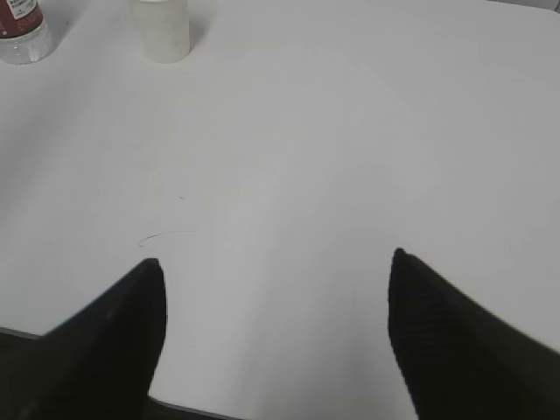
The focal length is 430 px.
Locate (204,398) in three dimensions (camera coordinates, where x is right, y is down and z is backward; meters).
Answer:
(-0.053, 0.138, -0.292)

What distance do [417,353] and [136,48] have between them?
1.676 ft

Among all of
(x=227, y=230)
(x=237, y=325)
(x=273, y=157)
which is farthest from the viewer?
(x=273, y=157)

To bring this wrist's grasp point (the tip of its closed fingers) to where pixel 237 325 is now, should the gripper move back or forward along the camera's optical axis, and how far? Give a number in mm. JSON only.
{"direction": "forward", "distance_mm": 202}

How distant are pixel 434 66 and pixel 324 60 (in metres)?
0.135

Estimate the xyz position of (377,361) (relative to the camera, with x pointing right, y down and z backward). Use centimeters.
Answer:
(6.9, 12.1, -31.2)

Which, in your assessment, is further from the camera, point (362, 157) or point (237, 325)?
point (362, 157)

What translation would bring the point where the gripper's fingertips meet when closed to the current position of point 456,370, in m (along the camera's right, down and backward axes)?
(0.035, 0.009, 0.038)

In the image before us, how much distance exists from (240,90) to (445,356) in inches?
16.93

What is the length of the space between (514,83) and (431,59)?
99 mm

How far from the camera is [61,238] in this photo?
14.17 inches

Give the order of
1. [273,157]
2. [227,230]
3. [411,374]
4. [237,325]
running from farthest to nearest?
[273,157]
[227,230]
[237,325]
[411,374]

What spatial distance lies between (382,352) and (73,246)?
0.259 meters

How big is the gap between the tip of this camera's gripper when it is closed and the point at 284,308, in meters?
0.221

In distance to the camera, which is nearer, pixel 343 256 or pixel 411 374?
pixel 411 374

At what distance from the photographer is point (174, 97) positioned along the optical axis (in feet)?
1.542

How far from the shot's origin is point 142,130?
438 mm

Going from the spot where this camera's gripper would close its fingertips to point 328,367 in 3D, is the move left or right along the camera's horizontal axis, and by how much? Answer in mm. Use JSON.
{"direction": "right", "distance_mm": 34}

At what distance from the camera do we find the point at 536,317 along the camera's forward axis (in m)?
0.338

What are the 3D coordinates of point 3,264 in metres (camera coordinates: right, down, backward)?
(-0.220, 0.056, -0.343)

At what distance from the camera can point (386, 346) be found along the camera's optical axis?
319 millimetres

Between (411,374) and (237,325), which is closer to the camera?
(411,374)

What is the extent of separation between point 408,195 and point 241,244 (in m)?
0.163

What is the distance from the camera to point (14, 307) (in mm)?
323

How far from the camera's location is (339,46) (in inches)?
21.31

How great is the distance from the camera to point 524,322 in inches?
13.20

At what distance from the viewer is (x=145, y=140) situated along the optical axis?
0.430 metres
